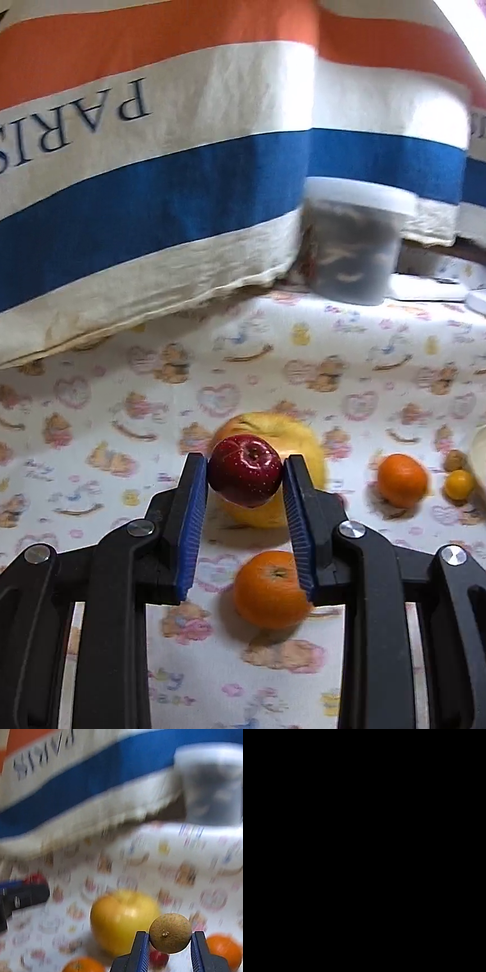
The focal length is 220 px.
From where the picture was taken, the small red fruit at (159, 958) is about 8.9 inches away.
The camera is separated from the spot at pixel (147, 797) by 11.6 inches.
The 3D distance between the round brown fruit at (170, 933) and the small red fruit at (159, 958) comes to 5.5 inches.
